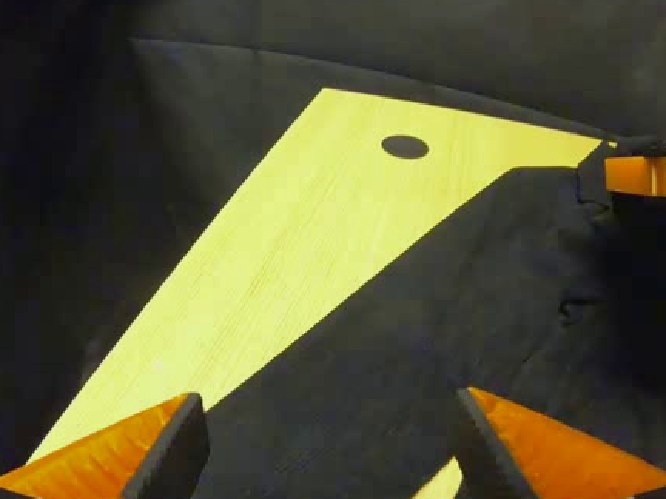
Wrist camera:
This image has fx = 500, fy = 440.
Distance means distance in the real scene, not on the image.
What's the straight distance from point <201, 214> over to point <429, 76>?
~56.5 cm
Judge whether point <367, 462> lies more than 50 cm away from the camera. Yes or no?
no
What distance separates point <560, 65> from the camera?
~65.6 cm
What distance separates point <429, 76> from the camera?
~73.8 cm
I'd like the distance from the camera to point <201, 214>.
~100.5 cm
